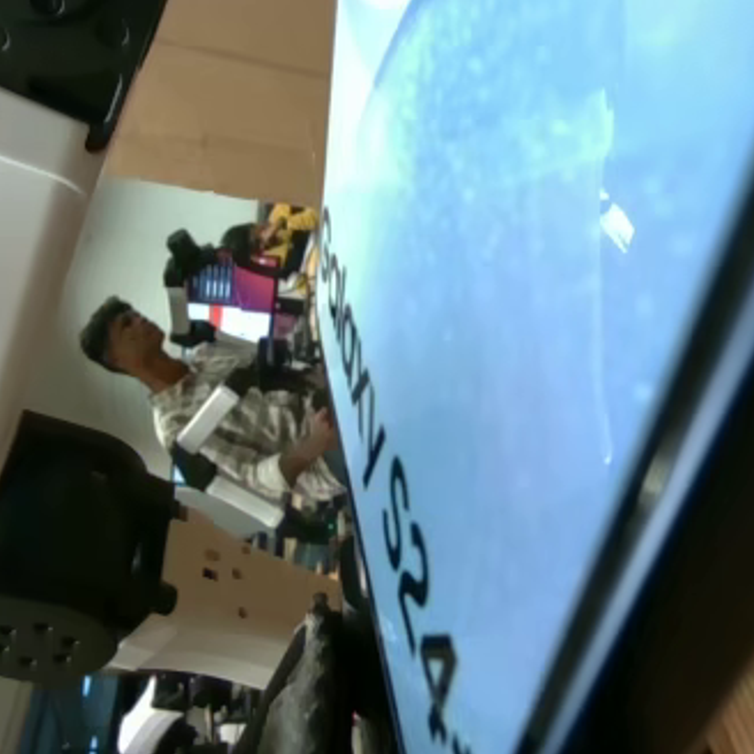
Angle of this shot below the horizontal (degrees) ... 11
